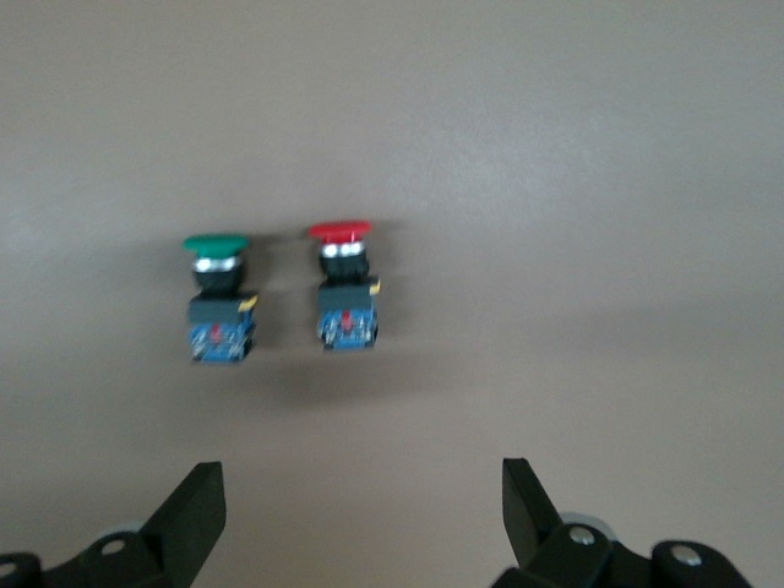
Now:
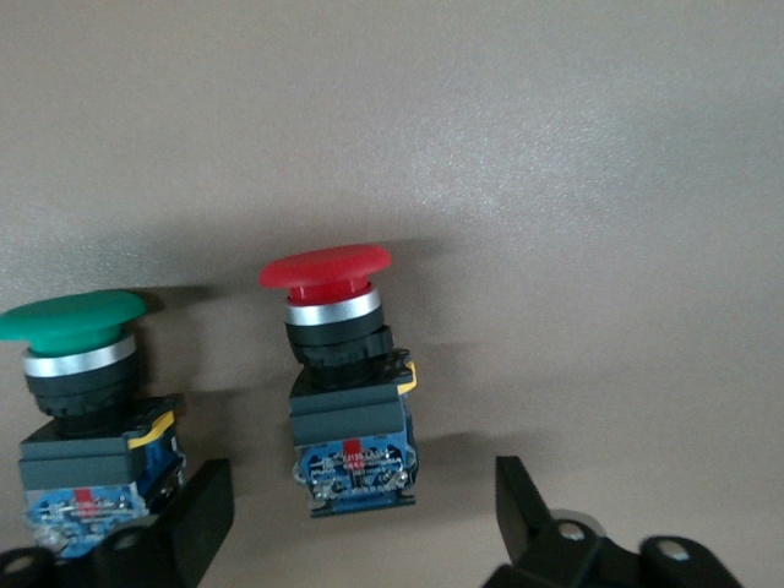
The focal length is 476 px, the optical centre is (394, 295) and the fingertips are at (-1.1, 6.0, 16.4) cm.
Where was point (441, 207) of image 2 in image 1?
[401, 205]
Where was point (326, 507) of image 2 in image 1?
[330, 345]
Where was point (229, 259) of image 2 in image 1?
[290, 223]
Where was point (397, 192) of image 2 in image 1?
[378, 196]
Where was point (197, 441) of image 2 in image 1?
[264, 317]
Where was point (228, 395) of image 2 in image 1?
[283, 293]
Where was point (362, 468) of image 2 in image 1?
[350, 326]
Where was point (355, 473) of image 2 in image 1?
[346, 328]
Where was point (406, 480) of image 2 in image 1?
[370, 334]
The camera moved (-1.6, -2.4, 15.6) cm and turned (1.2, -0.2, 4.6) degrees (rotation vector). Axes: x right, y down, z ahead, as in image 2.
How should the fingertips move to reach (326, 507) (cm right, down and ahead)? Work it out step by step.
Same point in image 1: (330, 345)
Lens distortion: small
Corrected for the turn = (330, 345) rotated by (-1.2, 0.2, -4.6) degrees = (336, 360)
Disparity in y = 360 - 507 = -147 px
Pixels from centre = 360 - 295 = 65 px
Depth = (focal length × move down - pixels from centre × move ahead) / disparity = (476 × (-2.4) - 65 × 15.6) / (-147) = (-1142.4 - 1014) / (-147) = -2156.4 / (-147) = 14.7 cm
Right of the camera = (x - centre x) × depth / focal length = (326 - 394) × 14.7 / 476 = -2.1 cm
Down from the camera = (y - centre y) × depth / focal length = (507 - 295) × 14.7 / 476 = 6.5 cm
Offset = (right, down, depth) - fingertips = (-2.1, 6.5, 14.7) - (-1.1, 6.0, 16.4) = (-1.0, 0.5, -1.7) cm
Is that point where the fingertips would close? yes
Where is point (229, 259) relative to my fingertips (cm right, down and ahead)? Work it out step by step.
Same point in image 1: (290, 223)
Lens distortion: small
Corrected for the turn = (290, 223) rotated by (-1.2, 0.2, -4.6) degrees = (287, 242)
Disparity in x = 287 - 229 = 58 px
Pixels from centre = 287 - 394 = -107 px
Depth = (focal length × move right - pixels from centre × move ahead) / disparity = (476 × (-1.6) - (-107) × 15.6) / 58 = (-761.6 - (-1669.2)) / 58 = 907.6 / 58 = 15.6 cm
Right of the camera = (x - centre x) × depth / focal length = (229 - 394) × 15.6 / 476 = -5.4 cm
Down from the camera = (y - centre y) × depth / focal length = (259 - 295) × 15.6 / 476 = -1.2 cm
Offset = (right, down, depth) - fingertips = (-5.4, -1.2, 15.6) - (-1.1, 6.0, 16.4) = (-4.3, -7.2, -0.8) cm
Is that point where the fingertips would close? no
